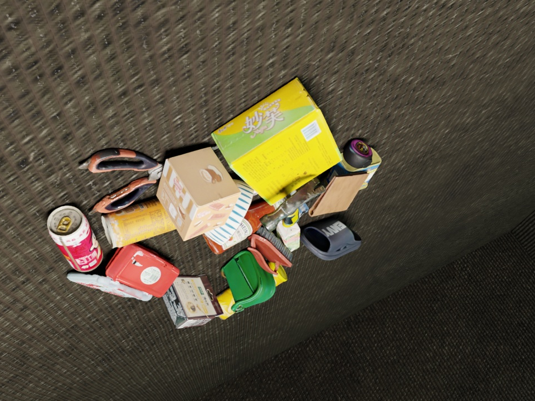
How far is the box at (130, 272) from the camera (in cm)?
97.5
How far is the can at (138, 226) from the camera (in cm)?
82.8
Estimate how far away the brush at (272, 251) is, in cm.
117.2
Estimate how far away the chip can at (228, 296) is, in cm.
140.5
